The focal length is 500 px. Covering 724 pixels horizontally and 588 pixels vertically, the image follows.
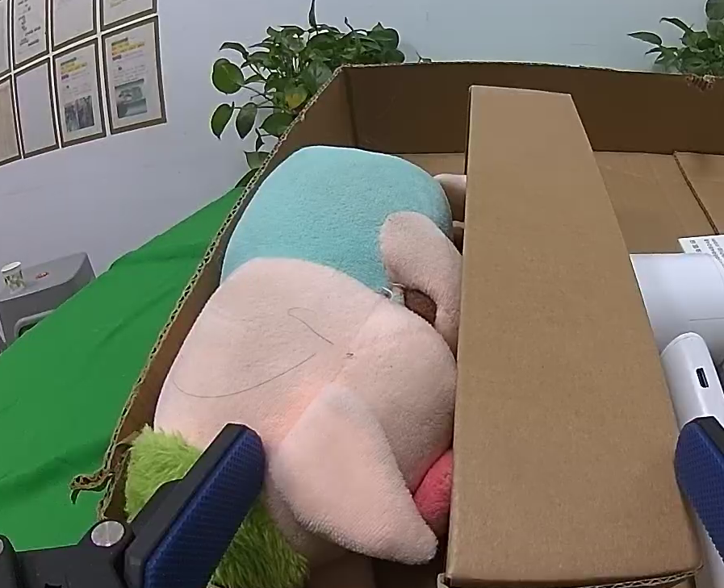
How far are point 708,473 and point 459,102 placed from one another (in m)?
0.36

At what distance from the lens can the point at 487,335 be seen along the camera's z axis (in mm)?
139

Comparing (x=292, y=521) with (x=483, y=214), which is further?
(x=483, y=214)

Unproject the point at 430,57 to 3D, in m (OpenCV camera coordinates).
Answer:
(0.134, -0.515, 0.990)

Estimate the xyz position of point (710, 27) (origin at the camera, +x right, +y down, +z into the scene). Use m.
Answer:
(0.702, -0.564, 0.733)

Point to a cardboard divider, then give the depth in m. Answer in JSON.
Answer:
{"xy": [541, 334], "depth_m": 0.137}

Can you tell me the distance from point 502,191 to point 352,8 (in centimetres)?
97.1

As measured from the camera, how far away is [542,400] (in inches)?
4.80

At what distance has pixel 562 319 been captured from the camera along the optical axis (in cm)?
14.0

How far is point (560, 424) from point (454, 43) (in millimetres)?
1037

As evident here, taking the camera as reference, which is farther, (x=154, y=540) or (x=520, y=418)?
(x=520, y=418)

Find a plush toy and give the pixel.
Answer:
(323,358)

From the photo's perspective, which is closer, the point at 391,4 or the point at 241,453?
the point at 241,453

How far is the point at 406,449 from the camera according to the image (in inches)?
5.07

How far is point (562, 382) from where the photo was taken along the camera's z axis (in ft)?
0.41

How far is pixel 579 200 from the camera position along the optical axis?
0.18 metres

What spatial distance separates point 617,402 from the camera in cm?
11.8

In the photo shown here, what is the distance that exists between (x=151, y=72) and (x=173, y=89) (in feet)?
0.27

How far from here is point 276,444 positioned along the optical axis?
124mm
